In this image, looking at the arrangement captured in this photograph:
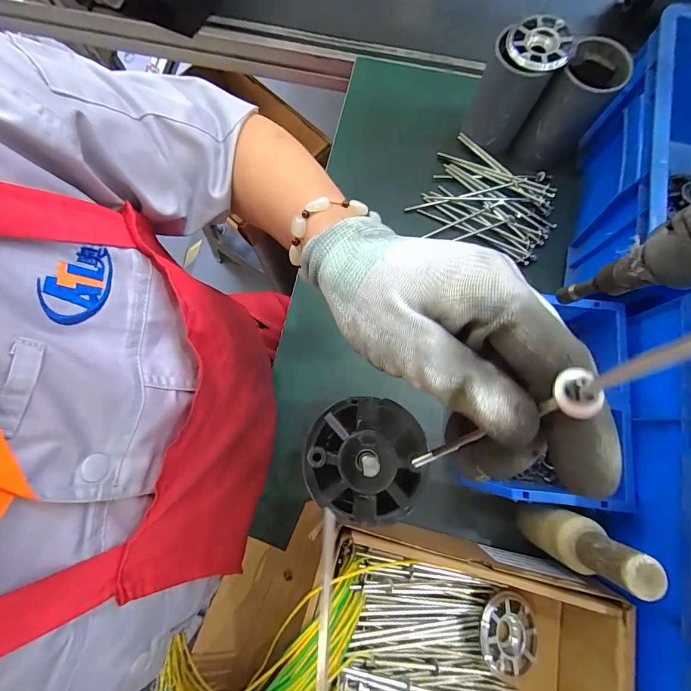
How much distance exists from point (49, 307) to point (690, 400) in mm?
466

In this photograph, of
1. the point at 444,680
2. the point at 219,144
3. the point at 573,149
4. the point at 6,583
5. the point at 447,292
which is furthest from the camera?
the point at 573,149

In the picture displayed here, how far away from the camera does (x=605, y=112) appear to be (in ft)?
1.40

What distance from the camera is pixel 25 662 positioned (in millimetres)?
161

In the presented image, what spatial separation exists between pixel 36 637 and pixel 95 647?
0.04 meters

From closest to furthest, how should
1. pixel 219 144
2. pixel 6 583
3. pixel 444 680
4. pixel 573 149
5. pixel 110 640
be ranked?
1. pixel 6 583
2. pixel 110 640
3. pixel 219 144
4. pixel 444 680
5. pixel 573 149

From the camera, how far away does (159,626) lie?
8.94 inches

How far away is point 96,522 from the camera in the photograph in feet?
0.63

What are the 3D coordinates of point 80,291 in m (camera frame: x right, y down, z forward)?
(-0.140, -0.028, 0.184)

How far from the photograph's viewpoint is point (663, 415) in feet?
1.10

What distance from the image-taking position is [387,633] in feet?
1.18

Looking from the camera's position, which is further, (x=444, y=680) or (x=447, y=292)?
(x=444, y=680)

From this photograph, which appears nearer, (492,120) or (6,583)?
(6,583)

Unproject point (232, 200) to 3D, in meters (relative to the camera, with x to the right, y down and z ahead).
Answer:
(-0.087, -0.111, 0.269)

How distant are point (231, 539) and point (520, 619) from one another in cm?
30.5

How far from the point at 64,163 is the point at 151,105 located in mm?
75

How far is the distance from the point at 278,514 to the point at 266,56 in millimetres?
694

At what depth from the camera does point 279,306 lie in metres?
0.62

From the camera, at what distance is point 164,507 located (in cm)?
22.1

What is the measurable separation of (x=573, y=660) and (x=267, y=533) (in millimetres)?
320

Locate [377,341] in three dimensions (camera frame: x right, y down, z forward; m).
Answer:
(0.013, -0.002, 0.144)

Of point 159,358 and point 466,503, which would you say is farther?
point 466,503

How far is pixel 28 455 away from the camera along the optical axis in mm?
159
